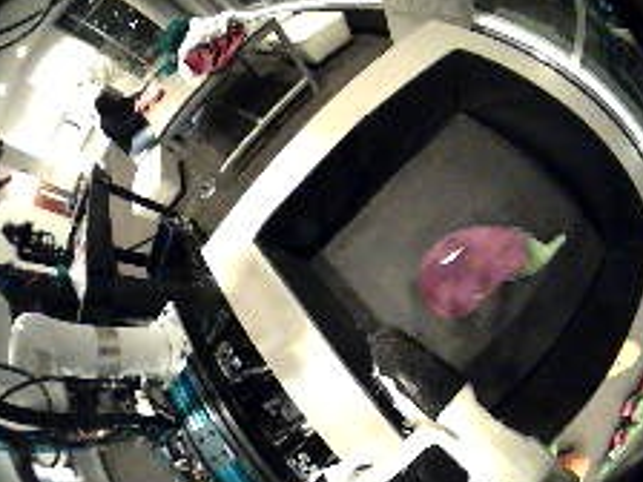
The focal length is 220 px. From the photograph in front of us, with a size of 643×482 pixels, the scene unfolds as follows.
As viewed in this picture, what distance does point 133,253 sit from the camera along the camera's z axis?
42.84 inches

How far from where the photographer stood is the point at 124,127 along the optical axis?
1.772m

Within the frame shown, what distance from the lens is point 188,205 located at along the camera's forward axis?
5.701 ft

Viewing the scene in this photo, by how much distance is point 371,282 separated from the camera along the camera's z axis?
1.041 ft

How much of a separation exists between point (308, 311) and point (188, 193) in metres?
2.080

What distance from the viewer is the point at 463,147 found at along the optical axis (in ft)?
1.032

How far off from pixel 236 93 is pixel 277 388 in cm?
261.9

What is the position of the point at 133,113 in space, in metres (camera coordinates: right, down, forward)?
(-2.150, -1.575, 1.751)

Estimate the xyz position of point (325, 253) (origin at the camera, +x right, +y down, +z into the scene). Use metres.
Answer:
(0.007, 0.021, 0.358)

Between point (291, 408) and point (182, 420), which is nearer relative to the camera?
point (182, 420)

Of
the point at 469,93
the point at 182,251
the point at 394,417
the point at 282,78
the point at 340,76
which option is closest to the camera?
the point at 394,417

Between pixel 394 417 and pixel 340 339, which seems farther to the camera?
pixel 340 339

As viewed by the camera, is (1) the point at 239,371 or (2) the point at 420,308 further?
(1) the point at 239,371

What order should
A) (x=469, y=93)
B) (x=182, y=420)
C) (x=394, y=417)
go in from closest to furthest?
(x=394, y=417) → (x=469, y=93) → (x=182, y=420)

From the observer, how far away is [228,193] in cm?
155.9

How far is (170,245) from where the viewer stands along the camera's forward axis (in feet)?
3.682

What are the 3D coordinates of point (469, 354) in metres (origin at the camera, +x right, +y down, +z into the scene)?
(0.204, 0.148, 0.236)

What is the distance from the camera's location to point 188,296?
2.132ft

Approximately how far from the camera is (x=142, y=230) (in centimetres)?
197.4

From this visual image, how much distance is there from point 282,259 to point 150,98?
2033 mm

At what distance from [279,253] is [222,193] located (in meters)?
1.539

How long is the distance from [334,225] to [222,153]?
1.783m

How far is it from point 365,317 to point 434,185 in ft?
0.759
